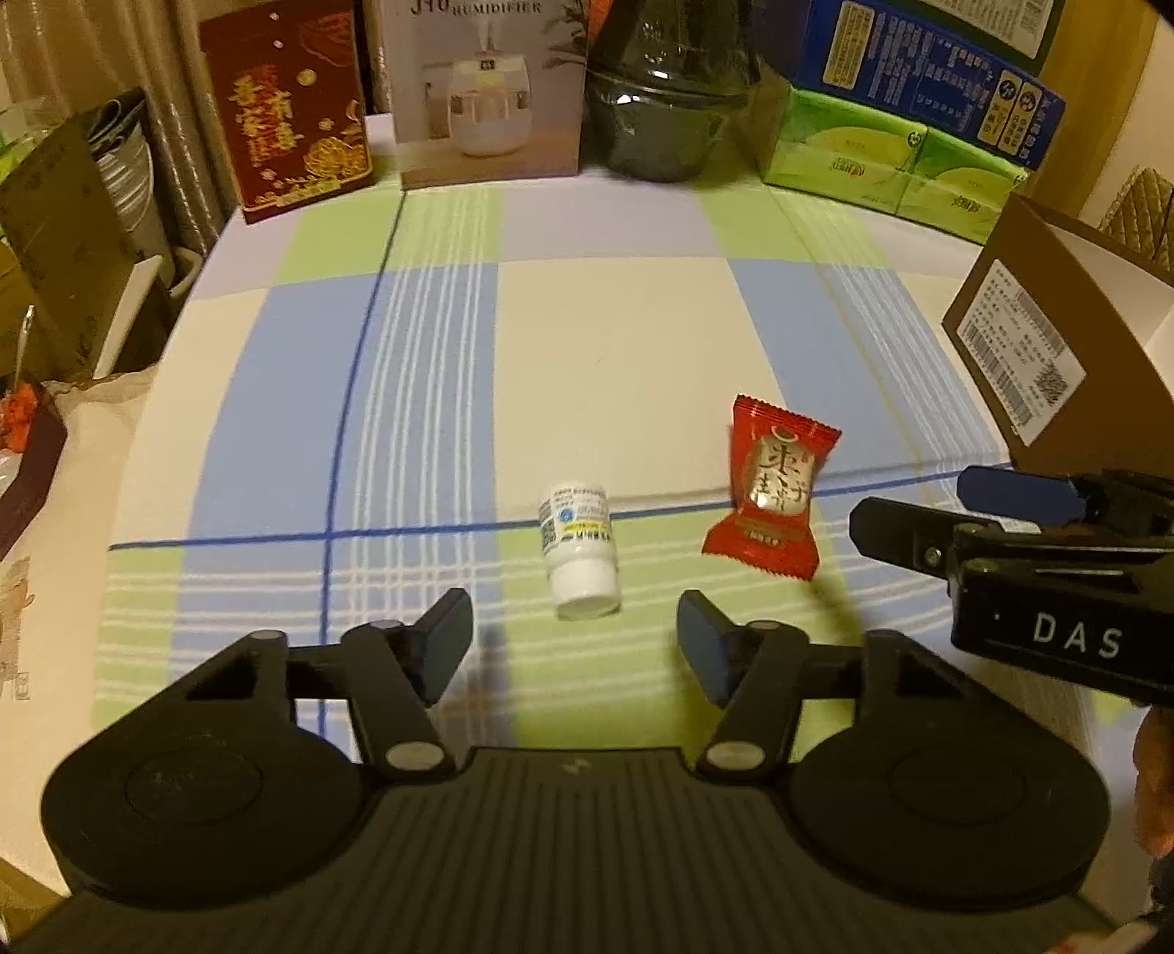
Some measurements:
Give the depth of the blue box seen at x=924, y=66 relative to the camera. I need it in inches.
10.5 in.

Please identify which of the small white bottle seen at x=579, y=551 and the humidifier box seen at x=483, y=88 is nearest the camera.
The small white bottle.

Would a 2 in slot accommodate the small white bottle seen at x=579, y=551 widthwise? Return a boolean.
True

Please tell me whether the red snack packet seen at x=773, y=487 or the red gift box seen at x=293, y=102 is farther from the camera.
The red gift box.

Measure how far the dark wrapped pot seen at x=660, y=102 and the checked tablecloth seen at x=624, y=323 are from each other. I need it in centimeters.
16.7 cm.

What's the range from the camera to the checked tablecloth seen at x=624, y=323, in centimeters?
28.2 cm.

